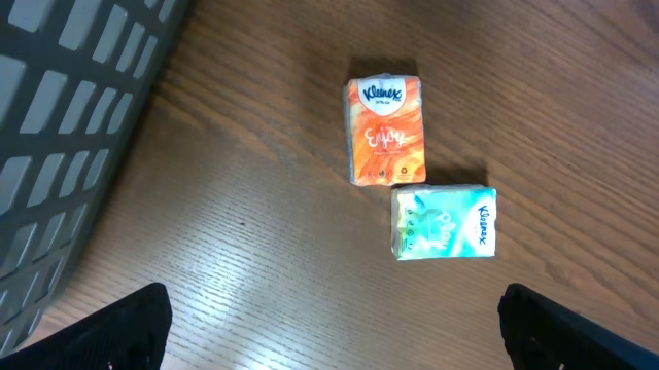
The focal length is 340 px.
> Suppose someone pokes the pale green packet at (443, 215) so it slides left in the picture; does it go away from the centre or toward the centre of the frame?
toward the centre
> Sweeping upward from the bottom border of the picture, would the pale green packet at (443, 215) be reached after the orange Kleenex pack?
no
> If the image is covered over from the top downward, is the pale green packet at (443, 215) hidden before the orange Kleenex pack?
no
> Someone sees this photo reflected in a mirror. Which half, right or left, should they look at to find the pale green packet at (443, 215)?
left
